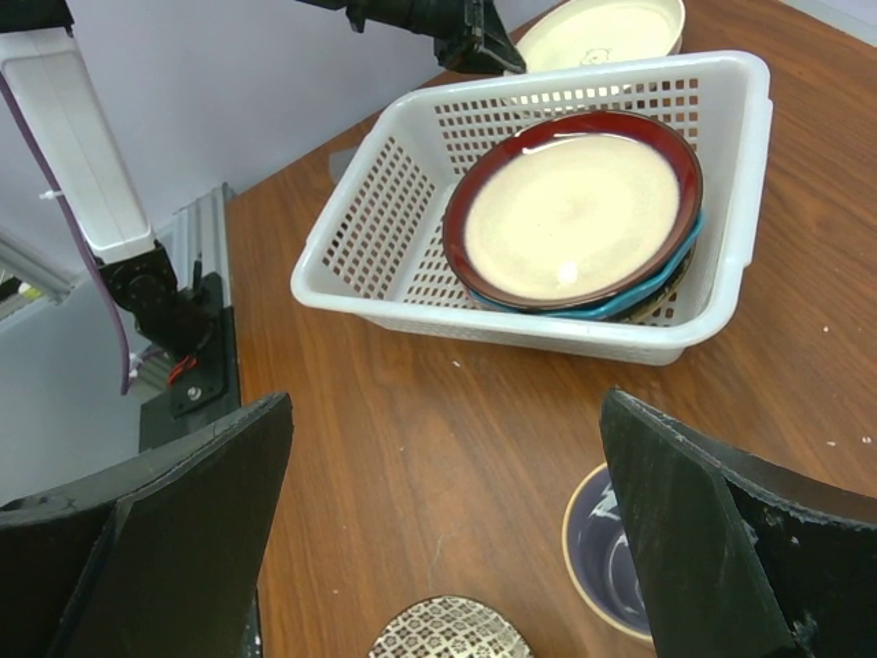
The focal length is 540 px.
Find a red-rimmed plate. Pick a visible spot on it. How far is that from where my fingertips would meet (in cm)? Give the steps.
Where the fingertips would meet: at (444, 402), depth: about 14.9 cm
Red-rimmed plate: at (622, 124), depth: about 44.3 cm
Forward = object depth - fingertip depth = 44.3 - 14.9 = 29.4 cm
Right of the fingertips: about 14.5 cm
Down from the fingertips: about -19.4 cm
Total distance = sqrt(forward^2 + right^2 + down^2) = sqrt(29.4^2 + 14.5^2 + (-19.4)^2) = 38.1 cm
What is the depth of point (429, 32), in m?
0.58
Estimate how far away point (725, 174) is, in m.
0.39
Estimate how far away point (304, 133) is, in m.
0.79
